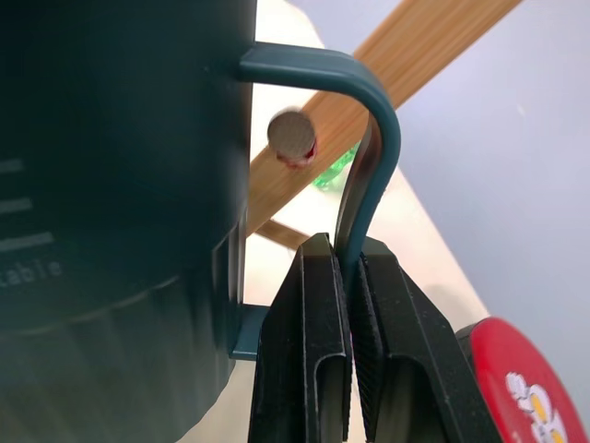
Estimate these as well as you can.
**What's the camera's distance to point (404, 281)?
(a) 1.7 cm
(b) 7.3 cm
(c) 3.5 cm
(d) 0.8 cm**
b

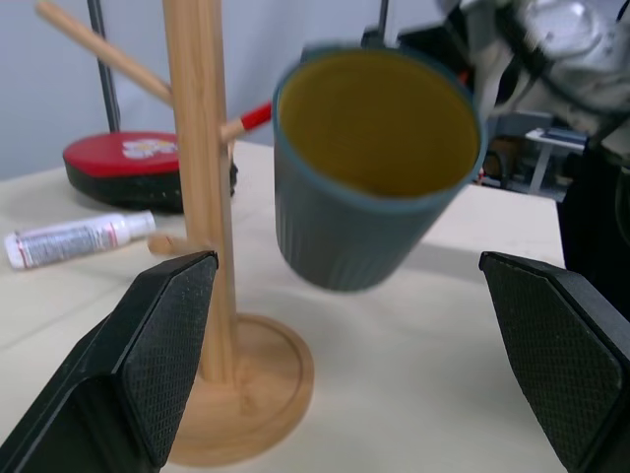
**What's the camera's distance to point (317, 389)?
(a) 6.4 cm
(b) 27.3 cm
(c) 56.5 cm
(d) 13.2 cm**
b

